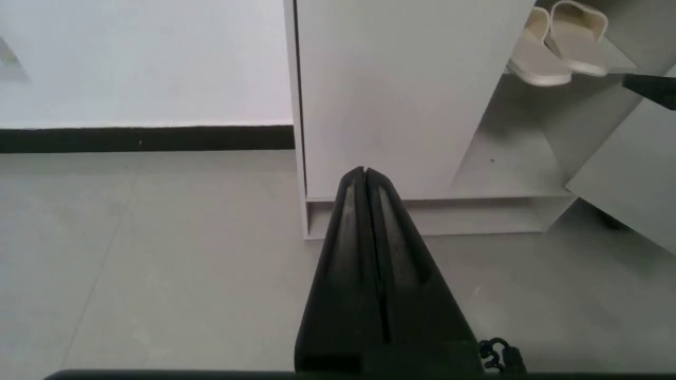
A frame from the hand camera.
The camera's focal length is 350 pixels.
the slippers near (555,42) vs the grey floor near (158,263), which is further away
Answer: The grey floor
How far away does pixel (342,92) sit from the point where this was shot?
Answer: About 0.460 meters
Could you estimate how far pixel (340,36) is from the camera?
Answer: About 0.401 meters
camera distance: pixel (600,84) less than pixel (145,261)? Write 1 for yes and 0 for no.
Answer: 1
